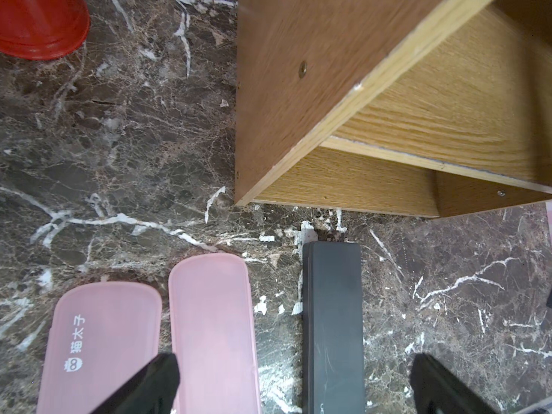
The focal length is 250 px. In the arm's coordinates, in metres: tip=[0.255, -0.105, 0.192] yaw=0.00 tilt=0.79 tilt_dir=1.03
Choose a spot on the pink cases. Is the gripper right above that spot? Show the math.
Pink cases: pixel (214, 330)
Spot straight below the gripper: (214, 311)
Gap right in the image ~ 0.001 m
Gap up in the image ~ -0.016 m
Image right, in the arm's axes = (cos(yaw), sin(yaw)) = (cos(0.00), sin(0.00)) = (1.000, 0.000)
Image up, in the arm's axes = (-sin(yaw), cos(yaw)) = (0.000, 1.000)
Move = gap right * image right + gap up * image up = 0.001 * (1.000, 0.000) + (-0.016) * (0.000, 1.000) = (0.001, -0.016) m
Goal = tip + move = (0.255, -0.105) + (0.001, -0.016) = (0.256, -0.121) m
Distance to move = sqrt(0.001**2 + (-0.016)**2) = 0.016 m
Lined up (within 0.02 m)? 0.016 < 0.02, so yes
